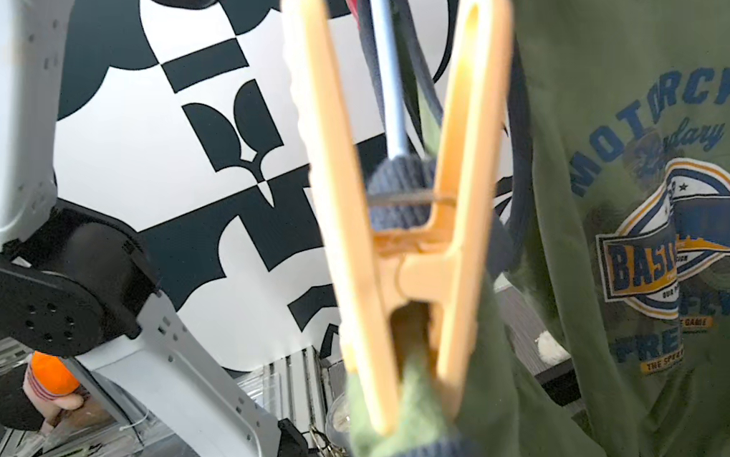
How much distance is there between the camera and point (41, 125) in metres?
0.343

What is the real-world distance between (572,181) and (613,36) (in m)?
0.094

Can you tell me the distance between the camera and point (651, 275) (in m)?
0.370

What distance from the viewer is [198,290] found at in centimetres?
78.3

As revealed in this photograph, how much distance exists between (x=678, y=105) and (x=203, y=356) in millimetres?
452

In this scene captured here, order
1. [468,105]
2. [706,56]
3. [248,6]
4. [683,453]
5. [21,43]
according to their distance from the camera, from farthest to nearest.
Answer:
[248,6] → [683,453] → [706,56] → [21,43] → [468,105]

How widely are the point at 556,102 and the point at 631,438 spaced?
0.290 m

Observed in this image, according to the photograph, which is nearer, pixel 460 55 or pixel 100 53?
pixel 460 55

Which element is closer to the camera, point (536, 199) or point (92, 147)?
point (536, 199)

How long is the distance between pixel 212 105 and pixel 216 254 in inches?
8.12

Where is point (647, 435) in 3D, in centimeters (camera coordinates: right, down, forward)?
(27.0, 18.4, 40.9)

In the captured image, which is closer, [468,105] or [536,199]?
[468,105]

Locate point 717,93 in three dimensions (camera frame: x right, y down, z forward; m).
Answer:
(0.278, -0.099, 0.349)

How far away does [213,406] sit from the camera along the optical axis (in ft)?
1.471

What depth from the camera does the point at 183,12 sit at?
24.44 inches

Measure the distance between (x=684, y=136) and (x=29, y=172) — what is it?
47.2cm

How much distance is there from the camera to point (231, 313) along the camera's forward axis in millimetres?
809

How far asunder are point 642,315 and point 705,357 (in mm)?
126

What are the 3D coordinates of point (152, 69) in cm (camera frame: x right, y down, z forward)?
(-24.6, -17.3, 64.3)

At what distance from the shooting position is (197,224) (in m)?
0.738

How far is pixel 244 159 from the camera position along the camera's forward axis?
707 millimetres

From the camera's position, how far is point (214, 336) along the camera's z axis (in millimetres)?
821

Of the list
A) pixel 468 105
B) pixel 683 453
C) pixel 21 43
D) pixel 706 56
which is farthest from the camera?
pixel 683 453
